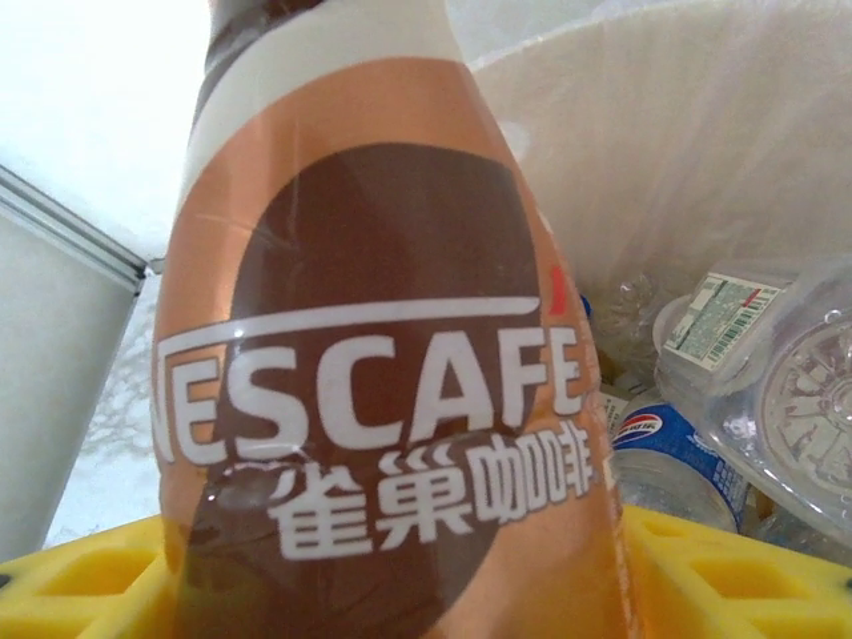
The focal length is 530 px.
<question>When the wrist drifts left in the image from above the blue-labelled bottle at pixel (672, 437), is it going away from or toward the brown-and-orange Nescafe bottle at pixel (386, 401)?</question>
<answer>toward</answer>
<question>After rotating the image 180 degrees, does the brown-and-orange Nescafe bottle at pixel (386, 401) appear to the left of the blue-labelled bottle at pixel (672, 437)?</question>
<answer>no</answer>
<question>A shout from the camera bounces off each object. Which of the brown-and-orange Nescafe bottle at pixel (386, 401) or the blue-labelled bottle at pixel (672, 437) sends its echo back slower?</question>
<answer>the blue-labelled bottle</answer>
